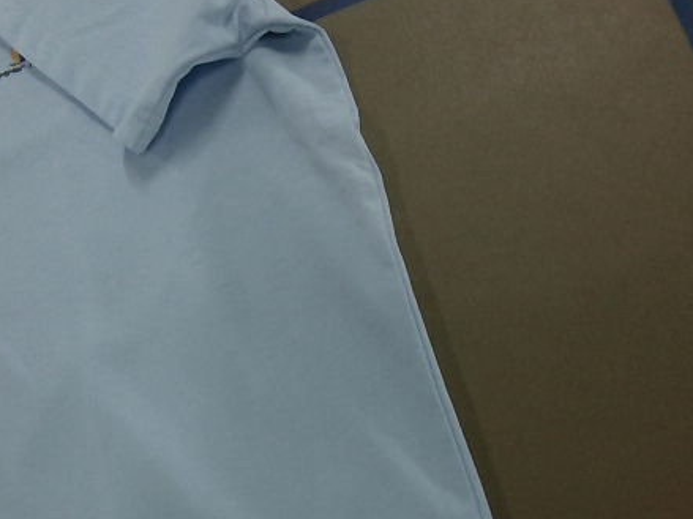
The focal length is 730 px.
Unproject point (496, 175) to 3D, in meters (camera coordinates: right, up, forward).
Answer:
(0.058, 0.032, 0.288)

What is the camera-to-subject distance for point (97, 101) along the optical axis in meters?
0.357

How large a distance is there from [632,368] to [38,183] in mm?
278

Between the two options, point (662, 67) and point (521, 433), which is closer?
point (521, 433)

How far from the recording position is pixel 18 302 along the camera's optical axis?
1.094 feet

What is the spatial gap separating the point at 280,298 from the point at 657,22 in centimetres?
18.2

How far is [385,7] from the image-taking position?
0.330 meters

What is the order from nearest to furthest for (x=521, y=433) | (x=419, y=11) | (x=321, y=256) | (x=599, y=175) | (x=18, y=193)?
(x=521, y=433), (x=599, y=175), (x=321, y=256), (x=419, y=11), (x=18, y=193)

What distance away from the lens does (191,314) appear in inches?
12.06

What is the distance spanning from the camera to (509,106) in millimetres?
296

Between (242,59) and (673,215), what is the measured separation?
19.7 centimetres

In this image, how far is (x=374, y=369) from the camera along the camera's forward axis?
276mm

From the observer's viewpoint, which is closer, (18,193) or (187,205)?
(187,205)

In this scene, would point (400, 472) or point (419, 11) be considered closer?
point (400, 472)

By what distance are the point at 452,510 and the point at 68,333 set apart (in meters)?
0.183

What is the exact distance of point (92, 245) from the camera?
33.2 cm

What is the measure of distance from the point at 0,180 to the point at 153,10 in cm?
11.5

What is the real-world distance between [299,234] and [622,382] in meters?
0.136

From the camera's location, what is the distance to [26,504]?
299 millimetres

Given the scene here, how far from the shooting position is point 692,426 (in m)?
0.241

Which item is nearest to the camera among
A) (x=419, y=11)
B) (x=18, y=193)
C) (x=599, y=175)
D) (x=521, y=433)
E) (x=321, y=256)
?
(x=521, y=433)

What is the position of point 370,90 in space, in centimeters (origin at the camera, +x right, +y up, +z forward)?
(1.0, 7.3, 31.8)

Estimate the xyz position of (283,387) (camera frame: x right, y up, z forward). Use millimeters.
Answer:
(-25, -50, 285)
